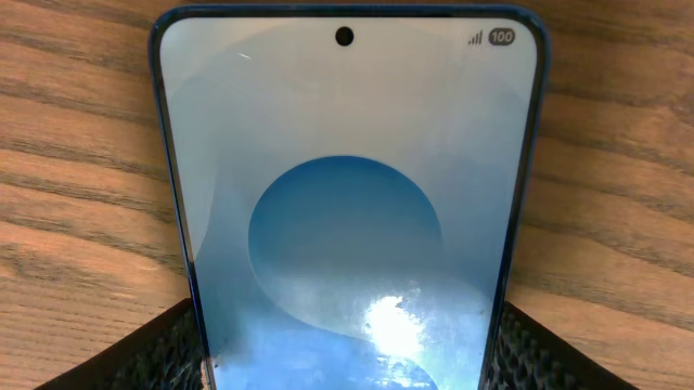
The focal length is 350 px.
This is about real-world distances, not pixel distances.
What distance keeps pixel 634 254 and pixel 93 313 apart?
0.145 meters

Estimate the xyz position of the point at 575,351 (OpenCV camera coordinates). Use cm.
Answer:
(4.3, 3.0, 6.7)

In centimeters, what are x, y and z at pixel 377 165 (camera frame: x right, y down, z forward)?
(0.6, -0.6, 7.1)

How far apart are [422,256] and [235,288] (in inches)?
1.71

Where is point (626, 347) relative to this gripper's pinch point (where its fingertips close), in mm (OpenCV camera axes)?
(79, 9, 3)

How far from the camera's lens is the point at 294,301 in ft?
0.271

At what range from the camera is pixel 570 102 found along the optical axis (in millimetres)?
75

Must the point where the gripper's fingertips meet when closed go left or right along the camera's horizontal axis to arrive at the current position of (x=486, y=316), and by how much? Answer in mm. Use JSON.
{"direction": "right", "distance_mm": 33}

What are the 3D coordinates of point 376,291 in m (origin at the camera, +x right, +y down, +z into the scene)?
(0.006, 0.022, 0.081)

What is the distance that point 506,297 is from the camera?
9.3 cm

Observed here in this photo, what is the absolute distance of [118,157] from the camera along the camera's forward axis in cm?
8.1

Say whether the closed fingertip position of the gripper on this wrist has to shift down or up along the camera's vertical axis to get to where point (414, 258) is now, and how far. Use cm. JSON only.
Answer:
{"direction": "up", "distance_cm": 2.0}

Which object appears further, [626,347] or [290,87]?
[626,347]

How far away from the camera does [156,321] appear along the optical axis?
0.077 meters

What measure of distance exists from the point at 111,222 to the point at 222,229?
34 millimetres

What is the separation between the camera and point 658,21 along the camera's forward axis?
0.070m

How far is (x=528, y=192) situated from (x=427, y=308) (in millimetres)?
36

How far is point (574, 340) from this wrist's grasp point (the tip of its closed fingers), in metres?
0.065

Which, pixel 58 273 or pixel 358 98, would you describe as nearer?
pixel 358 98

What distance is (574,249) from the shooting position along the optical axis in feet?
0.288

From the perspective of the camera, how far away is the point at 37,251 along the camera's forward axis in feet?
0.296

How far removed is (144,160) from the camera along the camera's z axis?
0.081 metres

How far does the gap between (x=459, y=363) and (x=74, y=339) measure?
107 millimetres

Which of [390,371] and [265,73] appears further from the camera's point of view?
[390,371]
